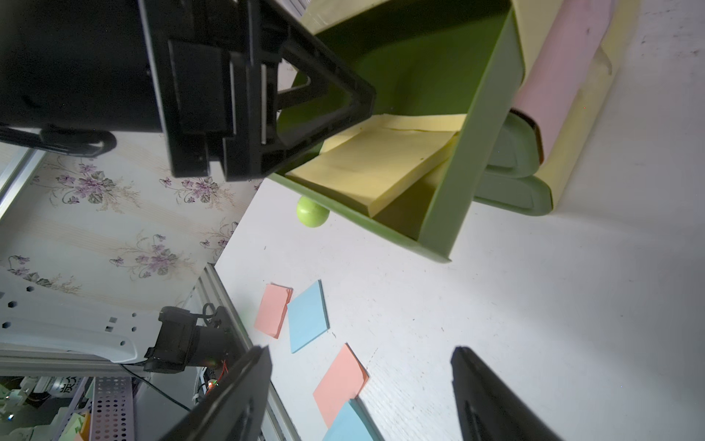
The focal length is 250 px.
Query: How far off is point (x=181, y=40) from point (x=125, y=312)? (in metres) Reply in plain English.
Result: Just about 0.436 m.
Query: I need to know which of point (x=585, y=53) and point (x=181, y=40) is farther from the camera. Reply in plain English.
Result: Point (x=585, y=53) lies farther out.
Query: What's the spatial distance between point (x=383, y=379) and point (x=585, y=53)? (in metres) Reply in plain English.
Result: About 0.318 m apart.
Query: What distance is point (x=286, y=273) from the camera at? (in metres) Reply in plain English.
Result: Roughly 0.466 m from the viewpoint.
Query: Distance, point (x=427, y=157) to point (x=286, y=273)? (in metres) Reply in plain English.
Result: Around 0.391 m.
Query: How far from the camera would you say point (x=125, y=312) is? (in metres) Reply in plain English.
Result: It's roughly 0.367 m from the lens.
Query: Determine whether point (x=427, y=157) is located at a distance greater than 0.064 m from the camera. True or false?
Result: true
